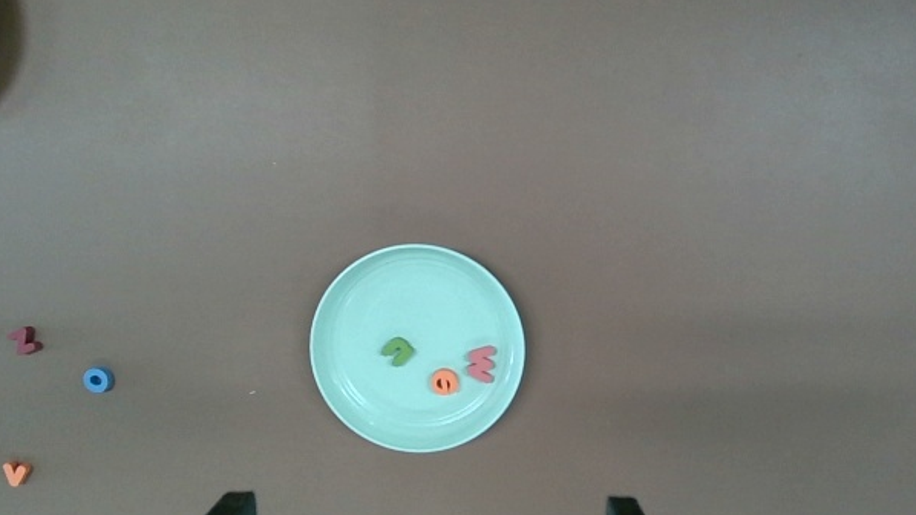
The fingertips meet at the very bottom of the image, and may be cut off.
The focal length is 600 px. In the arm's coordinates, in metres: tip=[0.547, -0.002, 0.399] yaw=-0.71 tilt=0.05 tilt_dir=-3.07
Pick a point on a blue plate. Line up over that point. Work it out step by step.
Blue plate: pixel (408, 314)
Going straight down, the gripper lands at: (474, 294)
Offset right in the image ≈ -0.063 m
Offset up in the image ≈ -0.020 m
Image right, in the arm's axes = (cos(yaw), sin(yaw)) = (cos(-0.71), sin(-0.71)) = (0.758, -0.652)
Image up, in the arm's axes = (-sin(yaw), cos(yaw)) = (0.652, 0.758)
Move = offset right * image right + offset up * image up = -0.063 * (0.758, -0.652) + (-0.020) * (0.652, 0.758) = (-0.061, 0.026) m
Target = tip + move = (0.547, -0.002) + (-0.061, 0.026) = (0.486, 0.024) m
Length of the move = sqrt((-0.061)^2 + 0.026^2) = 0.066 m
Lined up already (within 0.02 m)? 0.066 >= 0.02, so no
